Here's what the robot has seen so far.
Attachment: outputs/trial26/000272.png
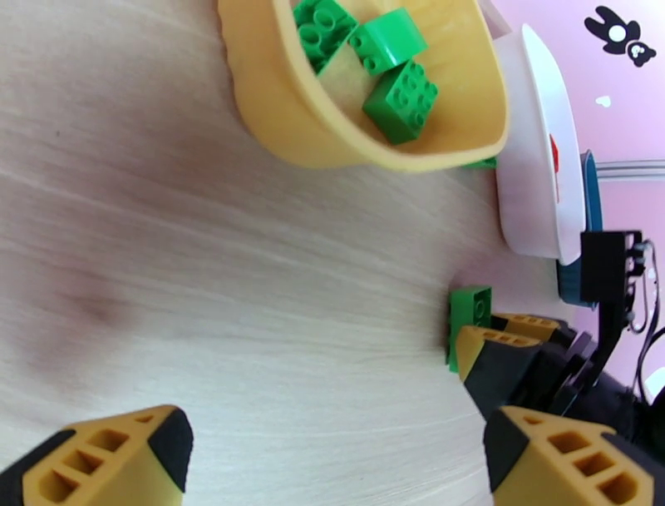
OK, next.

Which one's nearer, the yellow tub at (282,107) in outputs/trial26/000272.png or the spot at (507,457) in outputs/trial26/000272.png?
The spot at (507,457) in outputs/trial26/000272.png.
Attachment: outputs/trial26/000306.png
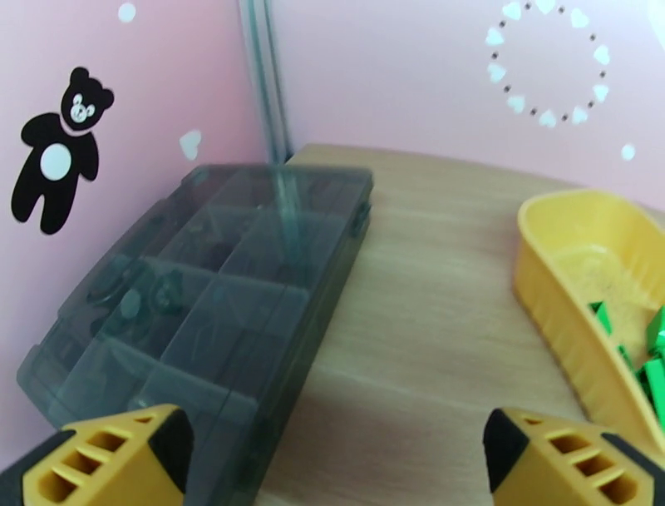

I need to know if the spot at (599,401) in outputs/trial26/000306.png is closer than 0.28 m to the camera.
Yes.
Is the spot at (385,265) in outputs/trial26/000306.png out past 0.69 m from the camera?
No.
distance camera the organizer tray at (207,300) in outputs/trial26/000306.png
0.205 m.
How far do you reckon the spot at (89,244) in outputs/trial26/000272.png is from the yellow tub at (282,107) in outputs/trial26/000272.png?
0.088 m.
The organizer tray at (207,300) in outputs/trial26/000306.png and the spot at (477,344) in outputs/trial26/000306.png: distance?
0.183 m.
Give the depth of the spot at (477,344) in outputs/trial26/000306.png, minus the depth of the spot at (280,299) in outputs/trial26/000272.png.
0.066 m.
